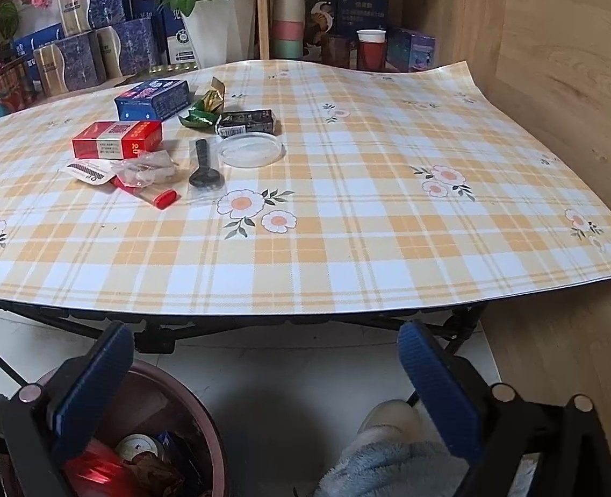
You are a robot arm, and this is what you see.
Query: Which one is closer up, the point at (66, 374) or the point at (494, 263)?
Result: point at (66, 374)
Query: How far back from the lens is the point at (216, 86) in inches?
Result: 15.3
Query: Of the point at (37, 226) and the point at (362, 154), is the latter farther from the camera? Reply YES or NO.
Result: YES
